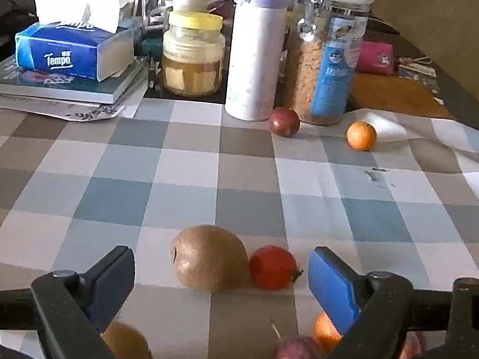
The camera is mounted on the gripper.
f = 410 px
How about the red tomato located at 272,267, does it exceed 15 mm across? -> yep
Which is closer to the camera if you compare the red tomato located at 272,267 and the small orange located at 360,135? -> the red tomato
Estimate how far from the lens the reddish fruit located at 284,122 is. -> about 48.4 cm
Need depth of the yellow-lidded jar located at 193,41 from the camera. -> about 52.9 cm
